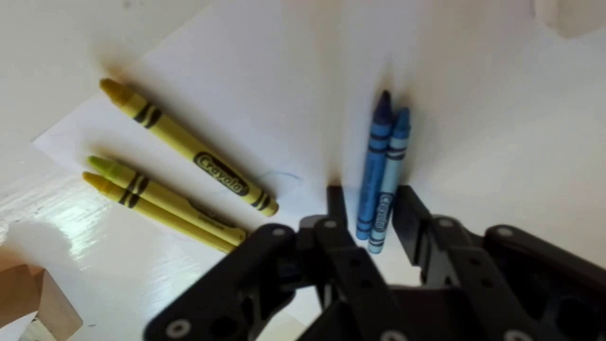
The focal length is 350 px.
Okay, and how long is the single yellow crayon at (184, 144)?
91 mm
How far is it from the darker blue crayon at (373, 175) over to the single yellow crayon at (184, 144)?
80 mm
how far away is the single yellow crayon at (184, 144) from the camera in this shot
136 mm
What depth does the camera see the darker blue crayon at (373, 175) at?
154 mm
